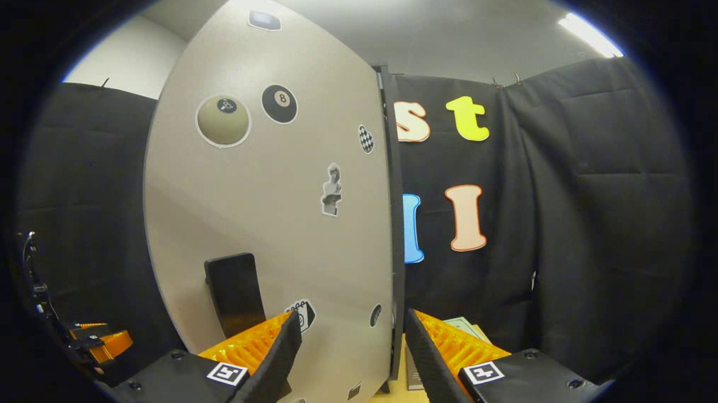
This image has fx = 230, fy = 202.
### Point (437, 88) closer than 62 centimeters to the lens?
No

